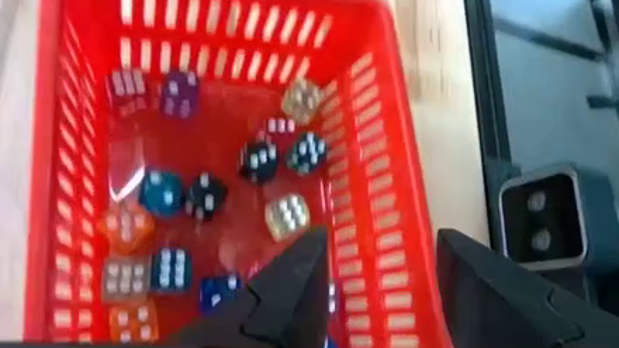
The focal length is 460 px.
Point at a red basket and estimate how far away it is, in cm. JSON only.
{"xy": [380, 185], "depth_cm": 17.0}
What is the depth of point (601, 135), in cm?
176.6
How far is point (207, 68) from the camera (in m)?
0.185
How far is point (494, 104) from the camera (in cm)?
27.0
